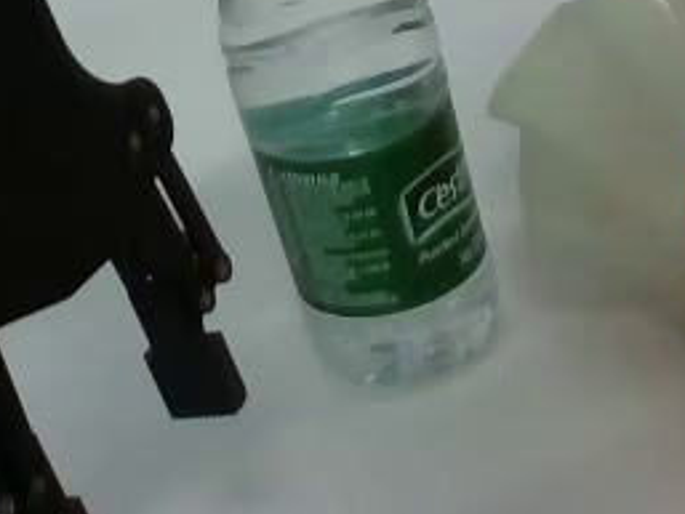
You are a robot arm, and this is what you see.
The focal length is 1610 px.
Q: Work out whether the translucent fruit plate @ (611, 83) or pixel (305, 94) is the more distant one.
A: translucent fruit plate @ (611, 83)
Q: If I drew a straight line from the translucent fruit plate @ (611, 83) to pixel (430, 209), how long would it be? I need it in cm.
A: 10
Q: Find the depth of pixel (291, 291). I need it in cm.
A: 55
